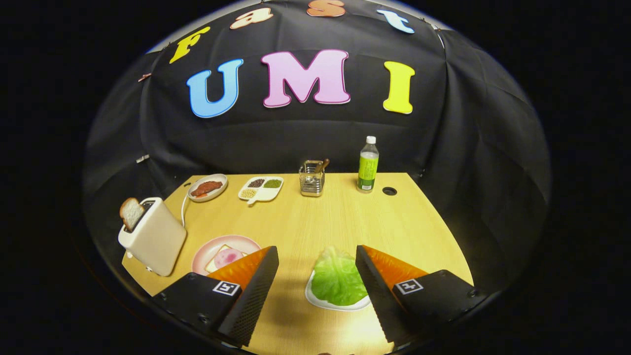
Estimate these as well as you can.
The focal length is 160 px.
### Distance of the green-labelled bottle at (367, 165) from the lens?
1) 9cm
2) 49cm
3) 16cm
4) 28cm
2

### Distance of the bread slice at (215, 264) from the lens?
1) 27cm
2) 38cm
1

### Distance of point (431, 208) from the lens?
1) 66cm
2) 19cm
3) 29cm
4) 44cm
4

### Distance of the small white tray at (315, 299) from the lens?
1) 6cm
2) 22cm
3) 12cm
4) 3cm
2

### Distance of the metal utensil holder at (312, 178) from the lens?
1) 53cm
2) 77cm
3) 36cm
1

